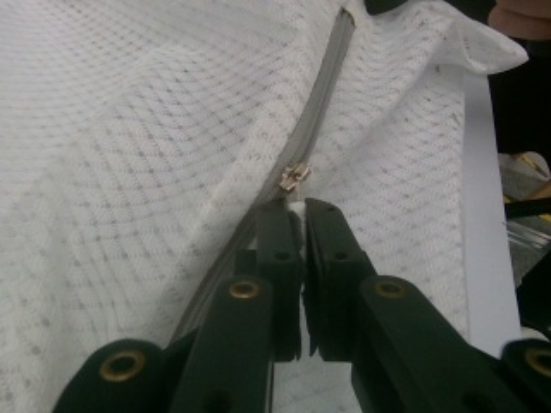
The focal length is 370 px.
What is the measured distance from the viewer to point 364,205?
0.153 meters

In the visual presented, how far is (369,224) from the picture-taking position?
0.489 ft

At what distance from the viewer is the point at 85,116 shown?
0.556 ft

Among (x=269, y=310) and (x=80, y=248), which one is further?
(x=80, y=248)

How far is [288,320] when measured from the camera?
0.076m

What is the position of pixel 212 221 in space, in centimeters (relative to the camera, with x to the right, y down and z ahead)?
(-1.8, 0.4, 10.4)

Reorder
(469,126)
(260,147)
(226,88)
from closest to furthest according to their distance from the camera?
(260,147) → (226,88) → (469,126)

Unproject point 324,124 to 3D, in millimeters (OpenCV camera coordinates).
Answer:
(18, -30, 136)

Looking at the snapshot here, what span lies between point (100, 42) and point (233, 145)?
12.9 centimetres

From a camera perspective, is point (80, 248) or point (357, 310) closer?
point (357, 310)

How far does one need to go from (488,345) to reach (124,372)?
0.147 meters

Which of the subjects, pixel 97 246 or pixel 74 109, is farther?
pixel 74 109

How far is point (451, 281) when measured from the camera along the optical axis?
0.143 metres

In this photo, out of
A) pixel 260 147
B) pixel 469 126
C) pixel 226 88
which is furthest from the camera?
pixel 469 126

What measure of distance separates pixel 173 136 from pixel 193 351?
0.319ft

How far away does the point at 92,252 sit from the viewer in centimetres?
11.6

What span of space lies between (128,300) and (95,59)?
0.146 metres

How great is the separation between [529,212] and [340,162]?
122.3 cm

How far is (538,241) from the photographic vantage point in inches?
48.07

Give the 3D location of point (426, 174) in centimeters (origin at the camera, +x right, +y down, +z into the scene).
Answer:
(6.6, -1.4, 16.6)

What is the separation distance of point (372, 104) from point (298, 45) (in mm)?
38

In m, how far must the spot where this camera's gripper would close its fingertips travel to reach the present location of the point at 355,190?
0.051

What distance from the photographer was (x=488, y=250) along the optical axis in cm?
18.8

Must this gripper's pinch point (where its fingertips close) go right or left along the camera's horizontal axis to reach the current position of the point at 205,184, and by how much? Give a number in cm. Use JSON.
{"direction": "left", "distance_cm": 2.8}

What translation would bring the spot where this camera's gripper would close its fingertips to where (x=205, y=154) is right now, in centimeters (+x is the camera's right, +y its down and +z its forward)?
(-3.0, -2.5, 1.5)

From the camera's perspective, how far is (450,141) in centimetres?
17.5

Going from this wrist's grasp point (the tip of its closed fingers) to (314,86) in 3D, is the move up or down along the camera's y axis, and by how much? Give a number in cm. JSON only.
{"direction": "up", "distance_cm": 5.0}
